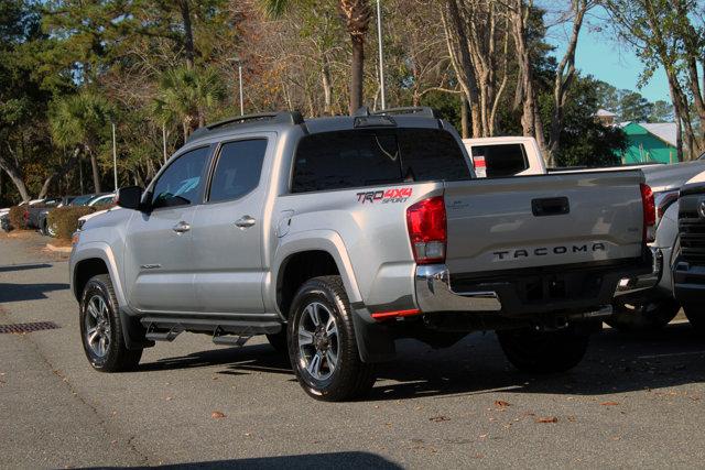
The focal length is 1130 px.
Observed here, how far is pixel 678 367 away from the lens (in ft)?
29.3

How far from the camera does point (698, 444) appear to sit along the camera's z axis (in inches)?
249

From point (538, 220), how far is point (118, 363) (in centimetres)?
435

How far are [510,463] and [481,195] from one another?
191 centimetres

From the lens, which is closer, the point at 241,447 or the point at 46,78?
the point at 241,447

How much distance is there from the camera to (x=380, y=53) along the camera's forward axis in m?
31.8

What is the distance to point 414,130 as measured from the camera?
9.17 metres

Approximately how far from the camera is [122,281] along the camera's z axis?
995 cm

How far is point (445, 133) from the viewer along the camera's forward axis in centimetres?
934

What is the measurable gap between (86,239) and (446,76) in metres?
37.7

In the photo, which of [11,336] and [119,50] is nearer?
[11,336]

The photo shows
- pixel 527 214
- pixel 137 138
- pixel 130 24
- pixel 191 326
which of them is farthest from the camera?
pixel 137 138

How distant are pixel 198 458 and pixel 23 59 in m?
63.3

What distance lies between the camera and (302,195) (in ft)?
26.8

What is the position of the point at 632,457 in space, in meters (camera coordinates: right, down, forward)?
(1.51, 1.20, 6.07)

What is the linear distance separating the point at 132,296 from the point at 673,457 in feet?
17.3

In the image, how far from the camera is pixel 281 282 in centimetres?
832

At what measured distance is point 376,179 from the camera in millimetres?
8891

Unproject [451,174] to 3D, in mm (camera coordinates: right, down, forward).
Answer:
(806, -495, 9242)

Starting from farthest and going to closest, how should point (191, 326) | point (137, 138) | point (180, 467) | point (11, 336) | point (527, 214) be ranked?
point (137, 138)
point (11, 336)
point (191, 326)
point (527, 214)
point (180, 467)

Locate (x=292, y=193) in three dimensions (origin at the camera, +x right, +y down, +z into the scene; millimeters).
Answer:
(-449, -313, 8453)

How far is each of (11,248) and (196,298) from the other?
98.5 feet

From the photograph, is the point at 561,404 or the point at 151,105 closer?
the point at 561,404
